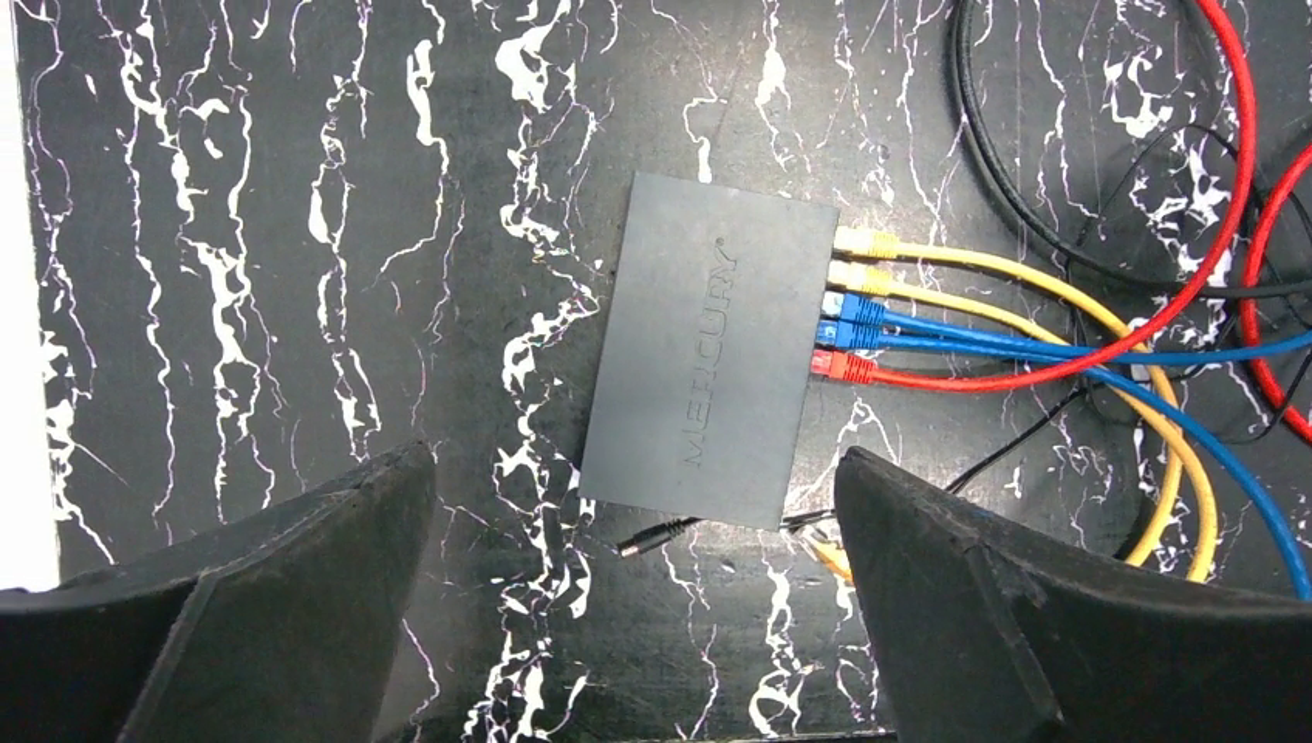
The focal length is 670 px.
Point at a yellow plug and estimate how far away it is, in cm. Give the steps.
Pixel: (867, 243)
Edge pixels: (836, 238), (897, 248)
Size in pixels = √((897 - 836)² + (248 - 238)²) = 62 px
Actual size ≈ 3.1 cm
Depth = focal length × actual size / size in pixels = 670 × 3.1 / 62 = 33.5 cm
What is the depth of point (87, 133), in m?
0.34
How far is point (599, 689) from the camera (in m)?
0.35
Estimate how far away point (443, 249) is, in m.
0.34
